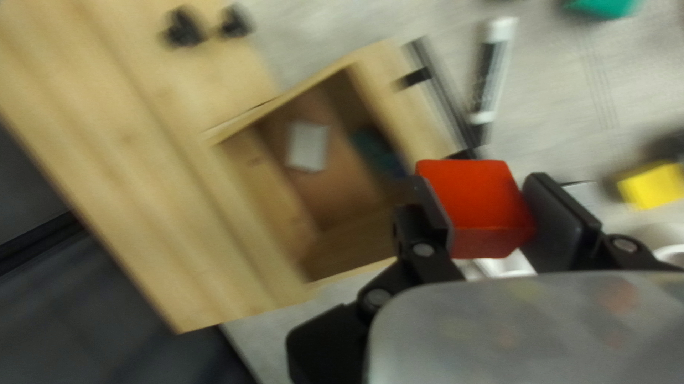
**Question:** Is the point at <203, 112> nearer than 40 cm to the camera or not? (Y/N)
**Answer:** Y

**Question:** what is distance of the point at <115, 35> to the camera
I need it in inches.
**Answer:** That's 11.1 in.

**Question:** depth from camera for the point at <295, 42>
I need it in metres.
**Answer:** Around 0.410 m.

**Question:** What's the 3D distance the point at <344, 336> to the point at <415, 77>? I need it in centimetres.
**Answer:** About 25.1 cm apart.

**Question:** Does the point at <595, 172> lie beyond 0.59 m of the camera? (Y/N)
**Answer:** N

